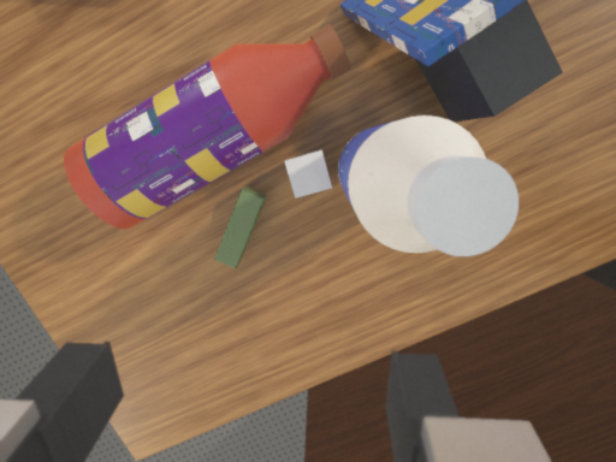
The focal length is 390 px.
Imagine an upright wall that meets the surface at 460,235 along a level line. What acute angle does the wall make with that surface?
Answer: 90 deg
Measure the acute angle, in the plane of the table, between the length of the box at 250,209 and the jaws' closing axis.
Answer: 67 deg
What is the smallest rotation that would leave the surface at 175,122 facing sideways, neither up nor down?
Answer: 80 deg
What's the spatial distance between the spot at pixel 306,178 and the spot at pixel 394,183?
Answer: 13.4 centimeters
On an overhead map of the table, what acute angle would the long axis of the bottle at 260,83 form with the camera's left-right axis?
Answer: 29 deg
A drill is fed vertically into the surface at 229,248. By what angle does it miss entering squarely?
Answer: 0 deg
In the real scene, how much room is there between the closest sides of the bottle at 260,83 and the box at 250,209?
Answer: 1.6 centimeters
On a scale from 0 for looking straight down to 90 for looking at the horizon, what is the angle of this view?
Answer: 13 deg
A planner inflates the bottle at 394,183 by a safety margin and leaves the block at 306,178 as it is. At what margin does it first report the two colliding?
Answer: 0.7 centimeters
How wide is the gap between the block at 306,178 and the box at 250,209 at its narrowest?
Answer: 2.3 centimeters
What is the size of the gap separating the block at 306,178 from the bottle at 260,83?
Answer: 1.2 centimeters
